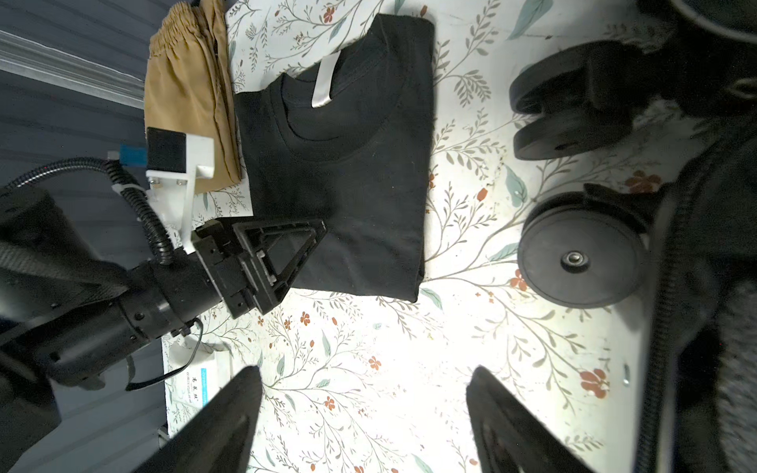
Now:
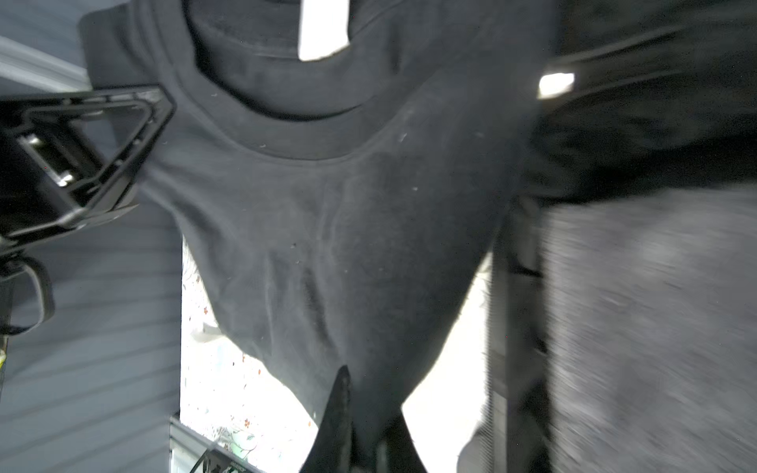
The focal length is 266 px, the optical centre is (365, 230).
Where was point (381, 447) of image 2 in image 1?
on the gripper
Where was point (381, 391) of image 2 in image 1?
on the gripper
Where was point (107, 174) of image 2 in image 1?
moved
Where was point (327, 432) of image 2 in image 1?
on the gripper
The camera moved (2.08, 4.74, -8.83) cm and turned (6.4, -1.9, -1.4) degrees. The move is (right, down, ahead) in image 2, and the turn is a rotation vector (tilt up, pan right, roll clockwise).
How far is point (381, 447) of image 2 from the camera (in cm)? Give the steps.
Same point in image 1: it moves with the camera, so can't triangulate
Estimated depth ≈ 6.1 cm
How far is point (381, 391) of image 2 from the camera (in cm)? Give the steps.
Same point in image 1: it moves with the camera, so can't triangulate
Estimated depth ≈ 7.7 cm
